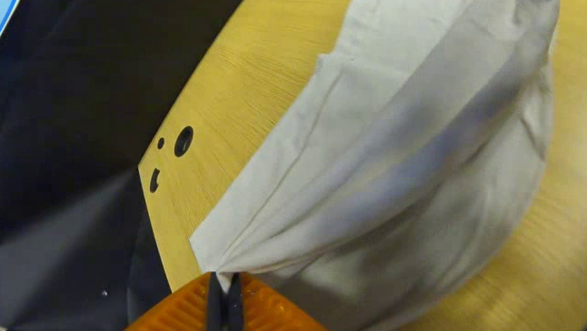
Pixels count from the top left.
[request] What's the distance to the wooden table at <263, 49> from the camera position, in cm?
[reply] 37.6 cm
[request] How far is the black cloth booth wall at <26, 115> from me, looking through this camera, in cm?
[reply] 35.0 cm
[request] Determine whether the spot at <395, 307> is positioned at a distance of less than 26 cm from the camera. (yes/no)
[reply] Yes
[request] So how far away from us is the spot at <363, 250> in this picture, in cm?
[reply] 17.2 cm
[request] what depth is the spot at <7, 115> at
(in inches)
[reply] 12.6 in
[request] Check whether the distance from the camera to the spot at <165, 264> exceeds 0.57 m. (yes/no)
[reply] No
